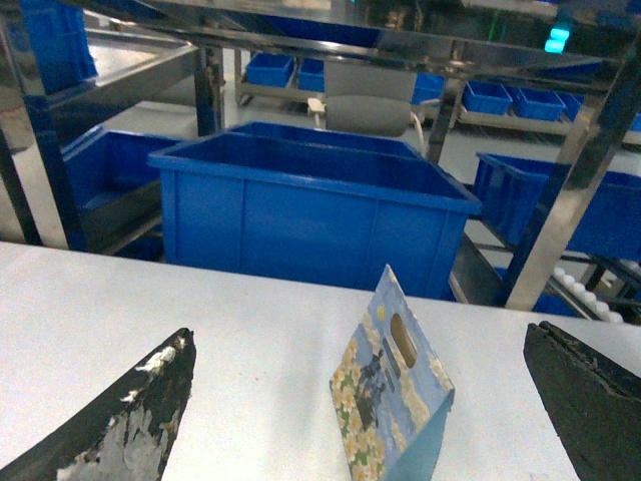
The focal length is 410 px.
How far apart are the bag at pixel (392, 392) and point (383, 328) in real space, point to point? about 5.0 cm
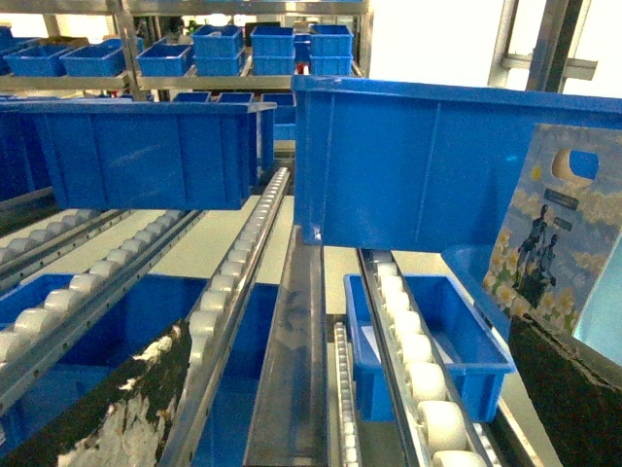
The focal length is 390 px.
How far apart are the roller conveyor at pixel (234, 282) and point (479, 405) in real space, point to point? about 71.1 cm
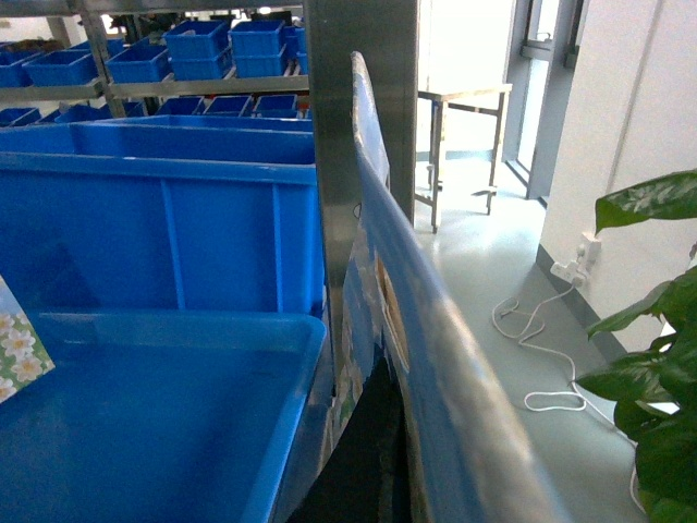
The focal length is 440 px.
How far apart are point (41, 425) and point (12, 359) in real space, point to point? about 5.9 cm
